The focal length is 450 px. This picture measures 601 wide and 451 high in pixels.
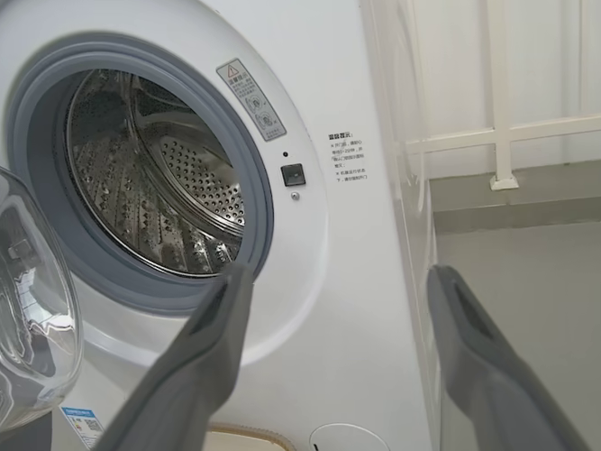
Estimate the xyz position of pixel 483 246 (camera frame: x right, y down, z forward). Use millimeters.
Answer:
(459, 54, 1095)

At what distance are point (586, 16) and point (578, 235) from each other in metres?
0.512

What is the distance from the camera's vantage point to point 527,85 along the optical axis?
1.061 metres

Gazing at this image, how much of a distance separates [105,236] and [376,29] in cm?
46.5

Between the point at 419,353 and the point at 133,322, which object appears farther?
the point at 133,322

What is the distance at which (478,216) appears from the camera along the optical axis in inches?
44.47

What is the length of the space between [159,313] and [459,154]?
3.055 feet

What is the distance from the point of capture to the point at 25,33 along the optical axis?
44.5cm

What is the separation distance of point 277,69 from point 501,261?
0.847 m

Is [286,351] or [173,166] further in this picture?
[173,166]

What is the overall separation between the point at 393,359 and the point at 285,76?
1.036ft

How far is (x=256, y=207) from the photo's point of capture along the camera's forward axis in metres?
0.463

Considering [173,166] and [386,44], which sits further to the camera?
[173,166]

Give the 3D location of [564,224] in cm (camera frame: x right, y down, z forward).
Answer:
(67.7, -0.2, 110.0)

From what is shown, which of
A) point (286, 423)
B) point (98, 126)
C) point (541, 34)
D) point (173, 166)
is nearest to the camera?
point (286, 423)

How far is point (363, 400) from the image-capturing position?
52.8 cm

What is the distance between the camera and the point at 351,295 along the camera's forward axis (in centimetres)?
46.0

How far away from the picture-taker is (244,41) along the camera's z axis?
38.3 centimetres

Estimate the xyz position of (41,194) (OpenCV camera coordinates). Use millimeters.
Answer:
(-313, -38, 549)

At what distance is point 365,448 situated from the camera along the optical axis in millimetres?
567

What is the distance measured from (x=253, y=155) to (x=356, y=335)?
22.1 cm

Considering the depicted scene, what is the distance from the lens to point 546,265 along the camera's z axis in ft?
3.162

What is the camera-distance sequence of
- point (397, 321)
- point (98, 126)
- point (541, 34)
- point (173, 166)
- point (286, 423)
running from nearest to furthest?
point (397, 321) < point (286, 423) < point (98, 126) < point (173, 166) < point (541, 34)
